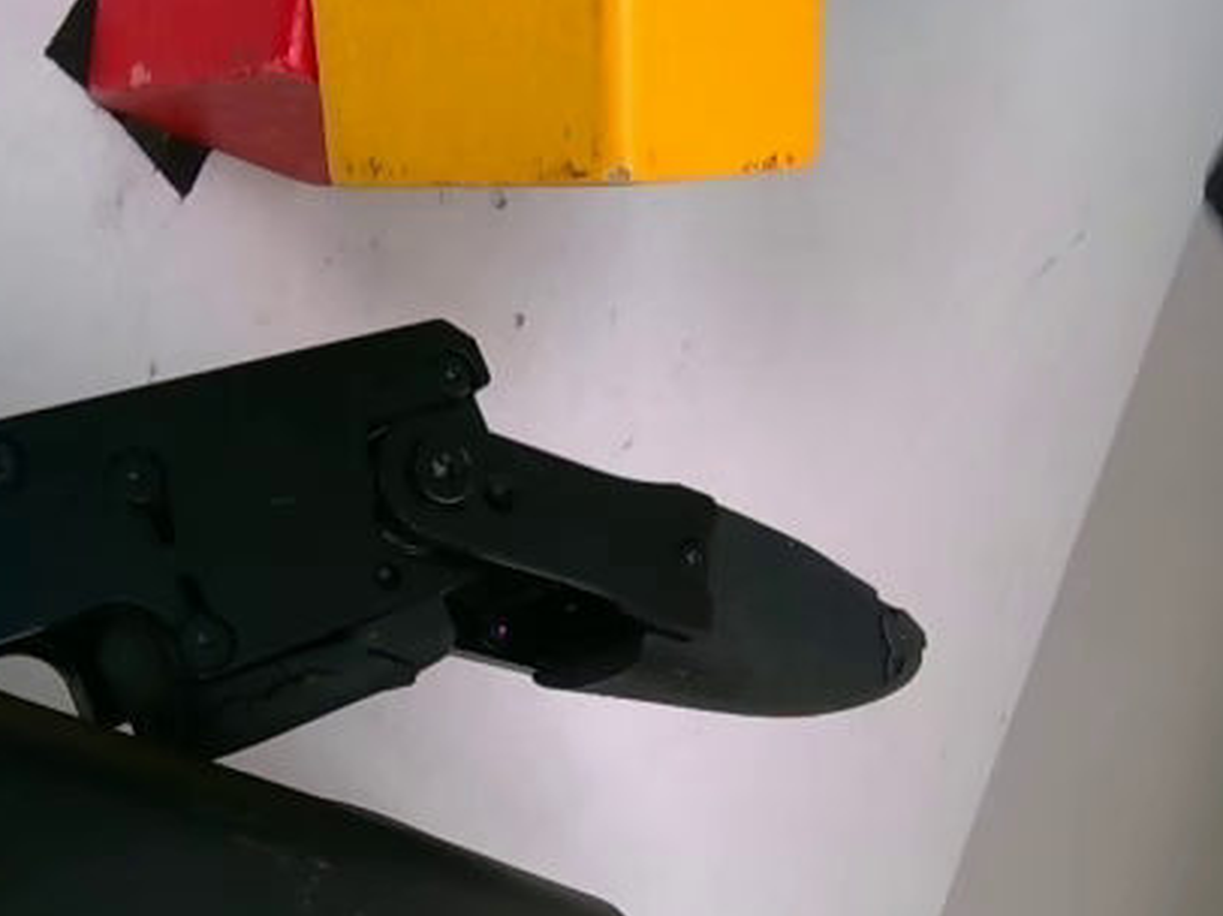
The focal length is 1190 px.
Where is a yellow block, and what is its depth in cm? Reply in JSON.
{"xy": [507, 34], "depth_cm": 12.4}
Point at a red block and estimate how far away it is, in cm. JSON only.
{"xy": [206, 49], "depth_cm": 15.0}
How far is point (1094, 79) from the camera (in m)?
0.554
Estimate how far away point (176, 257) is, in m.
0.189
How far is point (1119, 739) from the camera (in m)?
0.829
